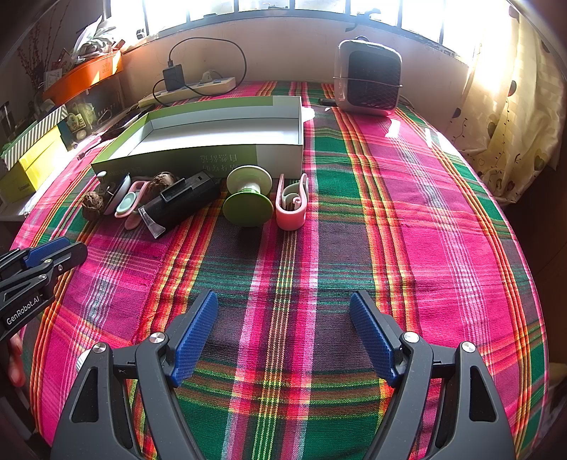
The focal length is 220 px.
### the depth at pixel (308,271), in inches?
5.2 inches

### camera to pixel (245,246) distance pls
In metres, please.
0.145 metres

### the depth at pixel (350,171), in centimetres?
19.7 centimetres

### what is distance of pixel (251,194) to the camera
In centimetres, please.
13.1 centimetres

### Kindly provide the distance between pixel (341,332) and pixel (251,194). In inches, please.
3.8 inches

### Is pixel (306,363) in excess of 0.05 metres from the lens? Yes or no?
yes

